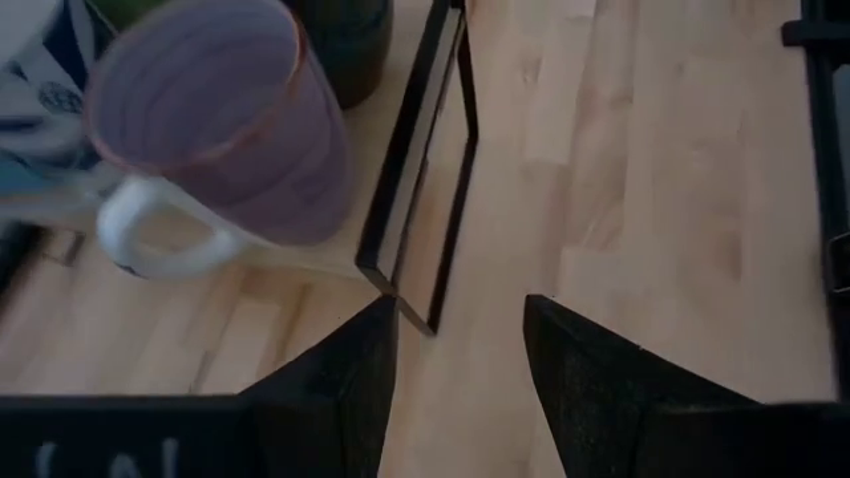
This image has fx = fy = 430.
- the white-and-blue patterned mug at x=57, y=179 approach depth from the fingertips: 11.4 cm
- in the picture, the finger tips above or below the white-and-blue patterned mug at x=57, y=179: below
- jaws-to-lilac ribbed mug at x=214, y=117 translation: left: 10.3 cm / up: 4.3 cm / forward: 9.5 cm
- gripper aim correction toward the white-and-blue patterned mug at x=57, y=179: left: 19.6 cm / up: 1.3 cm
